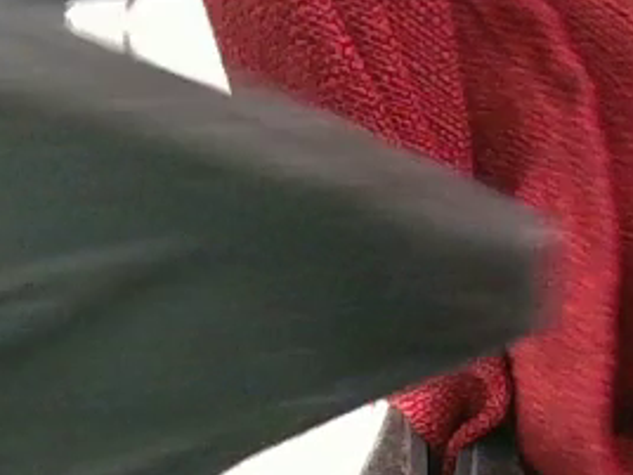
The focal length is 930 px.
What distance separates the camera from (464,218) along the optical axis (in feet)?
0.219

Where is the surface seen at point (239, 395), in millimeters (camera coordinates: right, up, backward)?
(-6, -12, -72)

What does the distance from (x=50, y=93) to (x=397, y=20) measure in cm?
6.8

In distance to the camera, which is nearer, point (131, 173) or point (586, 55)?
point (131, 173)

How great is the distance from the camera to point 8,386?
0.213ft

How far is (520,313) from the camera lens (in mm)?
74

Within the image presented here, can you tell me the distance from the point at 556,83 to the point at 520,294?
4.4cm

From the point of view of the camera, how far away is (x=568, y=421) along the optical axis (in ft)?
0.331

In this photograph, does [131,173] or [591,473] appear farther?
[591,473]

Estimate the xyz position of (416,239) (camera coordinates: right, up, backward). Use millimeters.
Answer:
(7, 0, -66)

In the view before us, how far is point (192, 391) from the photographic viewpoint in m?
0.071

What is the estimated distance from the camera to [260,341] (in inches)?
2.73

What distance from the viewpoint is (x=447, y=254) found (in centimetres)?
6.7

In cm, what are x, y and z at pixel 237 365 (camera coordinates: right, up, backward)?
(-0.6, -0.9, -7.0)

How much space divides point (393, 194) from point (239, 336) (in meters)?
0.015

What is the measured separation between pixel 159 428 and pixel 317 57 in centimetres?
5.5

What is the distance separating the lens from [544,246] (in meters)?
0.071

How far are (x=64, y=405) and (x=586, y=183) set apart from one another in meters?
0.063

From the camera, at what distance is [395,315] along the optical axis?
2.77 inches

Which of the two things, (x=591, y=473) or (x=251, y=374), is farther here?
(x=591, y=473)
